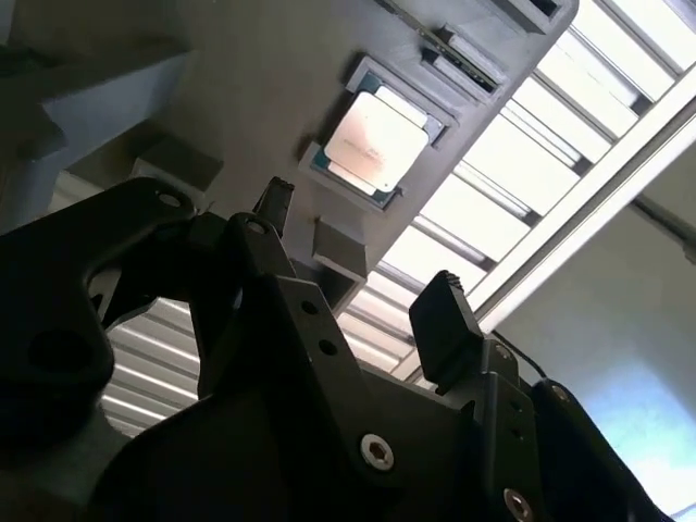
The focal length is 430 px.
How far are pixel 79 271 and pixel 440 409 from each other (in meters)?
0.072

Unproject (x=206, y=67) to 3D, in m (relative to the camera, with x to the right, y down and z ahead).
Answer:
(-0.069, -0.094, 0.209)

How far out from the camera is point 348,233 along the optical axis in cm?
25.7

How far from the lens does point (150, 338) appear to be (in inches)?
12.19

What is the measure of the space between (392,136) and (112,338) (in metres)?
0.245

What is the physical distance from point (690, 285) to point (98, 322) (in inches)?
66.02

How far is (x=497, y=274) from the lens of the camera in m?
0.284

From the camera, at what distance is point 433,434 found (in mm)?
81

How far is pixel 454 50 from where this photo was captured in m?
0.185

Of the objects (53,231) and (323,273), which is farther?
(323,273)

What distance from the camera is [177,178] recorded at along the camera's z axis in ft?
0.655

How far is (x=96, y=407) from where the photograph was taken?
0.061 meters

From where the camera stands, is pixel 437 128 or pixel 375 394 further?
pixel 437 128

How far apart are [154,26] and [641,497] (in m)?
0.244

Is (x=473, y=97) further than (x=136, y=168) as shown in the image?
Yes

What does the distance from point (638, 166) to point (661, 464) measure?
2.227 m

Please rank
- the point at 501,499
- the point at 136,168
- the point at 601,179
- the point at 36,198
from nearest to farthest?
the point at 501,499
the point at 36,198
the point at 136,168
the point at 601,179

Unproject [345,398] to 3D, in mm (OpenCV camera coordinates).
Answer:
(0, 22, 68)

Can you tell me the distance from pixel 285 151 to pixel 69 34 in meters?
0.113

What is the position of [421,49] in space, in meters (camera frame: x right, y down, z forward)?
(0.036, -0.101, 0.206)

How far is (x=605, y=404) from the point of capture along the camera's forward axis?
63.95 inches

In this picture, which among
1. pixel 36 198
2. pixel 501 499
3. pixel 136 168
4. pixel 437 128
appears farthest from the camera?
pixel 437 128

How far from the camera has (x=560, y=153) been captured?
9.53 inches
